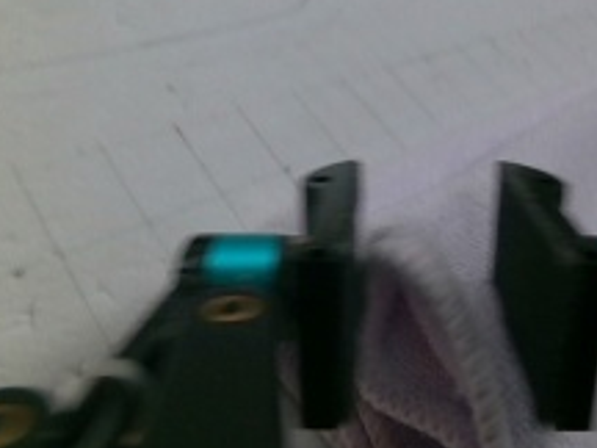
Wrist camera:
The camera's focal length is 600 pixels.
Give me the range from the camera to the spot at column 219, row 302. 0.071 metres from the camera.
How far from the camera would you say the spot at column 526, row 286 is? About 0.088 metres.
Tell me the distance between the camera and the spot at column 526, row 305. It's roughly 0.088 metres from the lens.
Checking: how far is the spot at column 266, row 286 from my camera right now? Its depth is about 0.079 metres.
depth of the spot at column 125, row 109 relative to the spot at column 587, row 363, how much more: 0.083 metres behind.
